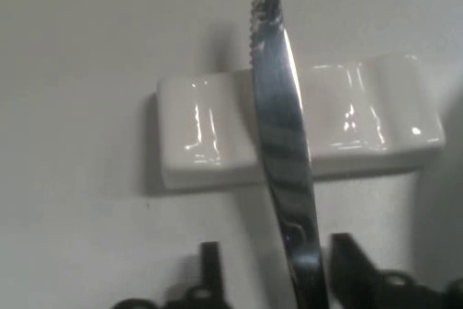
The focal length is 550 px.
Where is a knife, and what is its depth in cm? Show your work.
Position in the image: (277, 94)
Edges: (262, 159), (307, 153)
Size in pixels = √((307 - 262)² + (159 - 153)²) = 45 px
True size ≈ 1.6 cm
Distance from the camera = focal length · true size / size in pixels = 550 · 1.6 / 45 = 19.6 cm
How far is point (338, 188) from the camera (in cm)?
21.7
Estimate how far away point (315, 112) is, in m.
0.207
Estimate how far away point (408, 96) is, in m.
0.209
